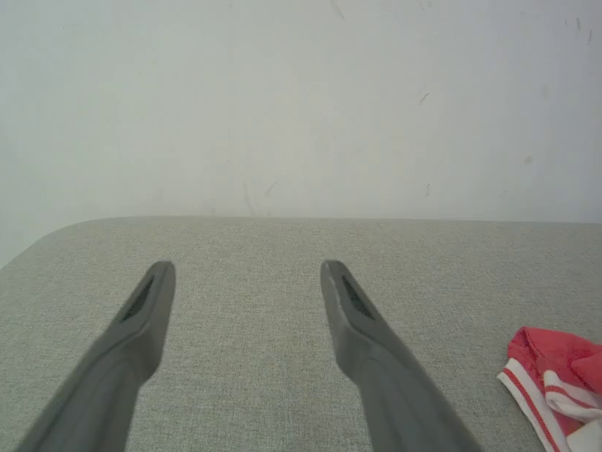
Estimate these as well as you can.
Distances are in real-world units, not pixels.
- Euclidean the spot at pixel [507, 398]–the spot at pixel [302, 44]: 401 millimetres
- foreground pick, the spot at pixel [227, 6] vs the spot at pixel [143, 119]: the spot at pixel [227, 6]
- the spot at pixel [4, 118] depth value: 468 millimetres
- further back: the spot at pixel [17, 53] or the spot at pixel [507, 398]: the spot at pixel [17, 53]
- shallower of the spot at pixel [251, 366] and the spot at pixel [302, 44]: the spot at pixel [251, 366]
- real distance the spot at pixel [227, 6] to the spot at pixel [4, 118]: 367 millimetres
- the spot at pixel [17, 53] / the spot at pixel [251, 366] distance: 509 millimetres
